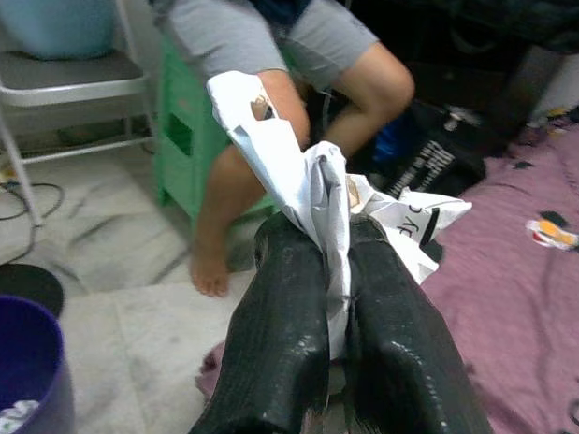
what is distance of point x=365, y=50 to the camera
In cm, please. ~85.5 cm
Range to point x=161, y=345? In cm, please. ~88.4 cm
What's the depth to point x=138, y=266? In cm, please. ~103.2 cm
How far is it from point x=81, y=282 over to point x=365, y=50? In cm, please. ~88.9 cm
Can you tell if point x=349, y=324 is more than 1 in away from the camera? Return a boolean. true
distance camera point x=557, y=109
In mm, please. ~1152 mm
